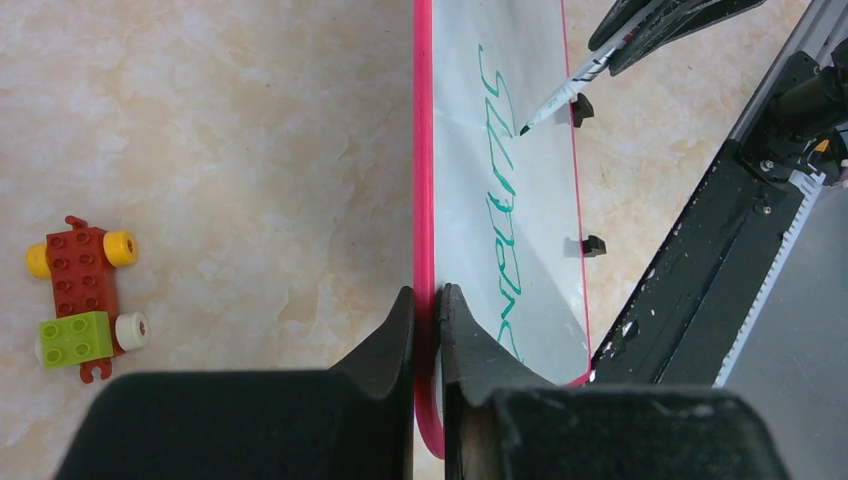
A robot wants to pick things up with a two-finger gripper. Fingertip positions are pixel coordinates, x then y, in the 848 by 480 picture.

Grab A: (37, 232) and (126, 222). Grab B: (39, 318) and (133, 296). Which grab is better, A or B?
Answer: B

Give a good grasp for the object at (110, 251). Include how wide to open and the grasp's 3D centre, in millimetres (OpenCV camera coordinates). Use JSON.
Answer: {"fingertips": [[42, 304], [129, 286]], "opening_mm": 55, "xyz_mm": [-250, 40, 310]}

